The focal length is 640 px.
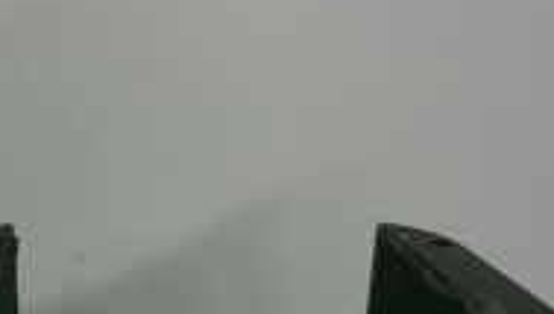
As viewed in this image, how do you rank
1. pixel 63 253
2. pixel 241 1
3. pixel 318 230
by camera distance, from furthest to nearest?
pixel 241 1
pixel 318 230
pixel 63 253

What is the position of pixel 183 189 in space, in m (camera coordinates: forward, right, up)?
(0.134, -0.020, -0.007)

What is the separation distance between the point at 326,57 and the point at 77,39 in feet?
0.202

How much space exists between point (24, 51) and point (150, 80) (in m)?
0.029

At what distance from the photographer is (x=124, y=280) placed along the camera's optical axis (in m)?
0.120

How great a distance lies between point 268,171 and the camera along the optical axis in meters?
0.144

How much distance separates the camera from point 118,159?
0.432ft

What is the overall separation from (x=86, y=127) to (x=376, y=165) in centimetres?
6.8

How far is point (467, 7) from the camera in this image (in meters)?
0.193

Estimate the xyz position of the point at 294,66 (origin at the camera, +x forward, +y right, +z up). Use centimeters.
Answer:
(16.1, 0.3, 2.2)

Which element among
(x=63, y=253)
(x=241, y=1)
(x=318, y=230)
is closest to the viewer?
(x=63, y=253)

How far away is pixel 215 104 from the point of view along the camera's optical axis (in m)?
0.147

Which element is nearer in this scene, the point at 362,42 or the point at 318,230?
the point at 318,230

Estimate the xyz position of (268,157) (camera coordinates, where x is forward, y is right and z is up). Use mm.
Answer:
(146, -2, 0)

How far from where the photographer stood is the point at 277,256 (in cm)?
13.5

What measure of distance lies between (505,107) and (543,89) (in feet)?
0.050

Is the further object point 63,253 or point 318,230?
point 318,230

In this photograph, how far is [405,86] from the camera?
0.561 feet

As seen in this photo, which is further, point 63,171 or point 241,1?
point 241,1

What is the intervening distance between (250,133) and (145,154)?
25mm

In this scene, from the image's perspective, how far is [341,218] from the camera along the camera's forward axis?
5.74 inches

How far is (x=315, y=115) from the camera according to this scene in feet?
0.513
